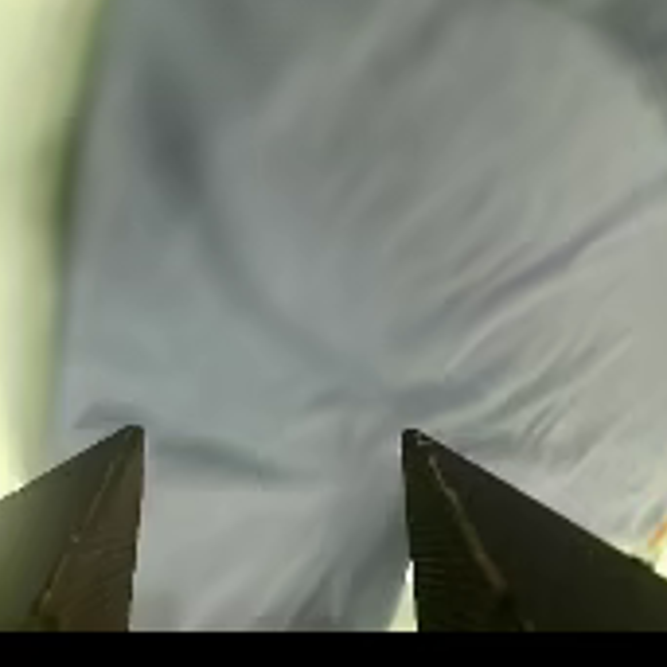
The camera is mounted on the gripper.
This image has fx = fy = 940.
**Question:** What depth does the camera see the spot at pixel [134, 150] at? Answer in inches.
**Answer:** 8.4 in

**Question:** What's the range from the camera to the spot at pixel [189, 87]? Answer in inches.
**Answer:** 8.5 in

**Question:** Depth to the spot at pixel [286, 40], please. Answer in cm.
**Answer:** 23.1 cm

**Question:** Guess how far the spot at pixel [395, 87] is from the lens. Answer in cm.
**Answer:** 26.8 cm

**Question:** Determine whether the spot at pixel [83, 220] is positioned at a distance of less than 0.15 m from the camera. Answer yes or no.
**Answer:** no

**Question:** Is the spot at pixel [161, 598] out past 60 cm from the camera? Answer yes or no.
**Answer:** no

